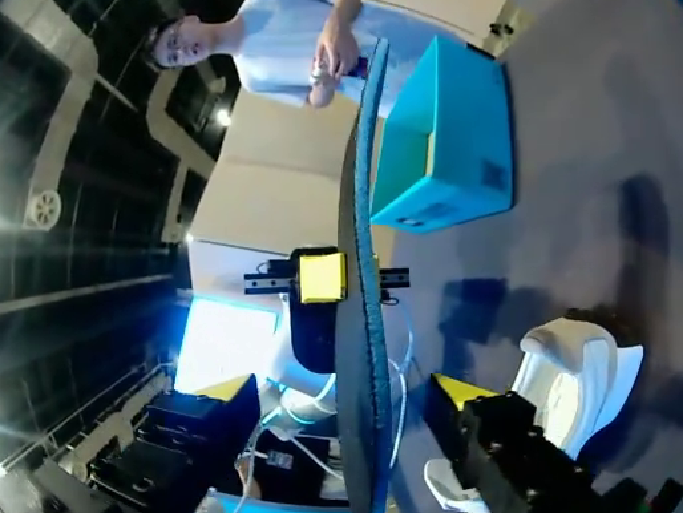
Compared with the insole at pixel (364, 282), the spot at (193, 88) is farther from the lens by 371.8 centimeters.
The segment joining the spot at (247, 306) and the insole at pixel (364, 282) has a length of 199.1 centimeters.
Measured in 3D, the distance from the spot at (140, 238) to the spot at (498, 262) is 491.1 centimeters.
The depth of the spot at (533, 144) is 31.0 centimeters.
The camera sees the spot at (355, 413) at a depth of 9.6 centimeters.
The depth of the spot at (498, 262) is 37.2 centimeters.
